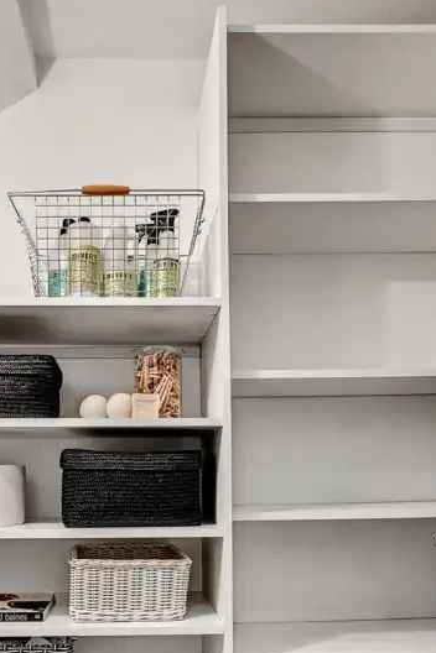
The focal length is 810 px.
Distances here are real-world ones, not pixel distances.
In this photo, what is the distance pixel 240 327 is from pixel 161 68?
2.34 feet

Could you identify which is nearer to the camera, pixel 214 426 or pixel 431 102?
pixel 214 426

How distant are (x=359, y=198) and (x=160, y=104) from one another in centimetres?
68

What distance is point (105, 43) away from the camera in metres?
2.15

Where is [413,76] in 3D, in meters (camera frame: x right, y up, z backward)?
(0.44, 0.56, -1.98)

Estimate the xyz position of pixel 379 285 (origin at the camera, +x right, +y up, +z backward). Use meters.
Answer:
(0.42, 0.10, -2.19)

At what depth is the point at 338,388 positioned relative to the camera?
199 centimetres

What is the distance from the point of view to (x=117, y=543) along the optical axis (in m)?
1.96

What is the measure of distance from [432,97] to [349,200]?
45 cm

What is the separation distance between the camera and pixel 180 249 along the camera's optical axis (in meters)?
2.16

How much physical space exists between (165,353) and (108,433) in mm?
272

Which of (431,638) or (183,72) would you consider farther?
(183,72)

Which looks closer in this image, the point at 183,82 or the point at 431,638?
the point at 431,638

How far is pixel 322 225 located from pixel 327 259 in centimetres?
19

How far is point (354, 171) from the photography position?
7.23ft

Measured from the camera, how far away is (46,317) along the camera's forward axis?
5.80ft

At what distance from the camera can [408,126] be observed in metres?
2.22

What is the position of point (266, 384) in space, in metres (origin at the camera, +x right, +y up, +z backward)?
(0.11, -0.13, -1.88)

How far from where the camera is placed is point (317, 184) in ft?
7.18

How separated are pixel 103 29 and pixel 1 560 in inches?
53.2

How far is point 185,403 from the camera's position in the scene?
2133 mm
